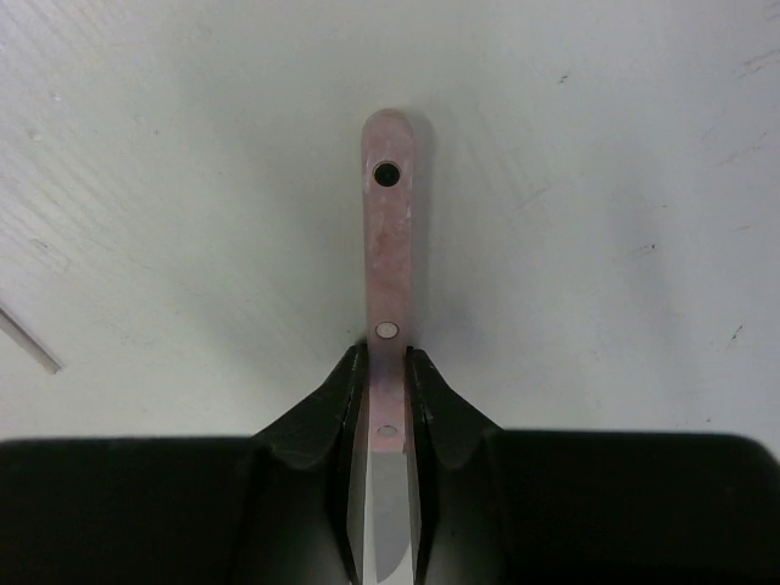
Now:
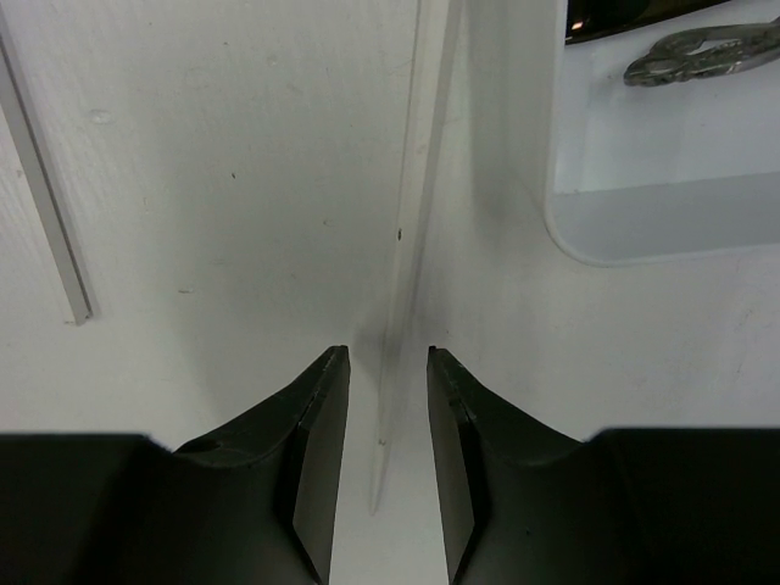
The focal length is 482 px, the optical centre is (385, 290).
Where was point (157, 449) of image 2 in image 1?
on the gripper
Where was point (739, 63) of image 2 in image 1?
out of view
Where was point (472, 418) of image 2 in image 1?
on the gripper
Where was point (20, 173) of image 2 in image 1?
out of view
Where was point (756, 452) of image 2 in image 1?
on the gripper
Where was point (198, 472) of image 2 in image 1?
on the gripper
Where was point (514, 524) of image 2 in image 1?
on the gripper
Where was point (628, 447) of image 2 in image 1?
on the gripper
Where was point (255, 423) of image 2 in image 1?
on the gripper
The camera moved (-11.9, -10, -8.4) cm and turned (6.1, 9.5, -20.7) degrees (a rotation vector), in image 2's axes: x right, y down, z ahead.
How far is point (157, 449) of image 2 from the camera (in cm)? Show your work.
Match in image 1: it moves with the camera, so can't triangulate
Estimated depth ≈ 3.6 cm
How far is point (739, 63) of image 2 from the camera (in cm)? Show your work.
Match in image 1: out of view, so can't triangulate
Estimated depth ≈ 10.2 cm
